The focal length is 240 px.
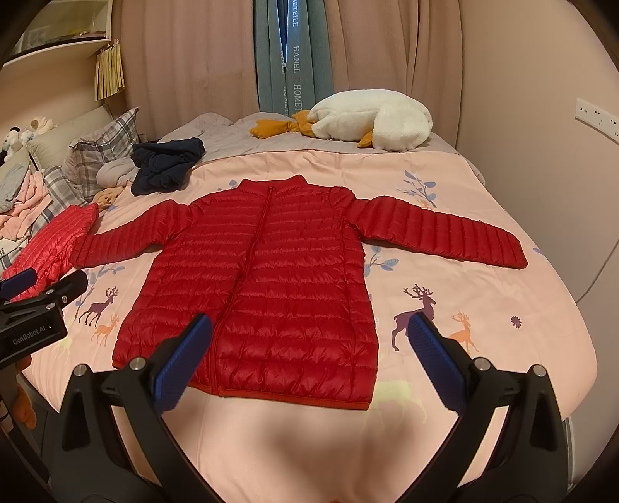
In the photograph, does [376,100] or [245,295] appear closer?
[245,295]

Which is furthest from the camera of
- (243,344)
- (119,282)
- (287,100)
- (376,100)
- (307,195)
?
(287,100)

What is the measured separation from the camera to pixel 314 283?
0.369 metres

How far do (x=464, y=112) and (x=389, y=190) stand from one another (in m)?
1.180

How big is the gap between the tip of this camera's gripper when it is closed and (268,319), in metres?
0.195

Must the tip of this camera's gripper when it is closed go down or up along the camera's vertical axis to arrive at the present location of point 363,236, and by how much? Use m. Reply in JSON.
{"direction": "up", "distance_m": 0.056}

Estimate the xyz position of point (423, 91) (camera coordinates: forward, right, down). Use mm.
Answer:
(1131, 710, -970)

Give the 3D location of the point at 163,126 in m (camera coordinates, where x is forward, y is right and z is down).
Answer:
(1.292, -1.039, -0.846)

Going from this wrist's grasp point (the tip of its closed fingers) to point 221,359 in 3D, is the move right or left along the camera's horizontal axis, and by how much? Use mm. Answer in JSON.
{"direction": "left", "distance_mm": 108}

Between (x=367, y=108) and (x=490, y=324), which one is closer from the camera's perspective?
(x=490, y=324)

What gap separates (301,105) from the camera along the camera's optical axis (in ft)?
4.263

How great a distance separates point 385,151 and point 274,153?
1.273 feet

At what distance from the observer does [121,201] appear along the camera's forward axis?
719 millimetres

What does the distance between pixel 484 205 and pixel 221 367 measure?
2.476 ft

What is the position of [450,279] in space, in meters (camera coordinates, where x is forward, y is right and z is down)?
(0.379, 0.257, 0.060)

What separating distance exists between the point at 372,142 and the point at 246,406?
847mm

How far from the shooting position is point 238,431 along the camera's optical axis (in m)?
0.208

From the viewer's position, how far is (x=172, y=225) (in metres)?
0.502

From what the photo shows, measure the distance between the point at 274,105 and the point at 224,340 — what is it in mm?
1421

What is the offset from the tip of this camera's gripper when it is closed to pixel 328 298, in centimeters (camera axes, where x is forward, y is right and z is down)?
(21.6, 2.6, 3.9)

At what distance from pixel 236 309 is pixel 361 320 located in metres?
0.176

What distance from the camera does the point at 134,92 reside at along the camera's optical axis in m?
1.076

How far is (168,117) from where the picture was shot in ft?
4.119

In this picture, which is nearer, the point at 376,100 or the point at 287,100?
the point at 376,100

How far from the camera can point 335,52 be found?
104.1 cm

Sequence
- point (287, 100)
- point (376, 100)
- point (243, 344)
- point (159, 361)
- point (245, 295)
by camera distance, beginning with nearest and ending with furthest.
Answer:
point (159, 361)
point (243, 344)
point (245, 295)
point (376, 100)
point (287, 100)

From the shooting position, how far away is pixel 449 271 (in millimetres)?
394
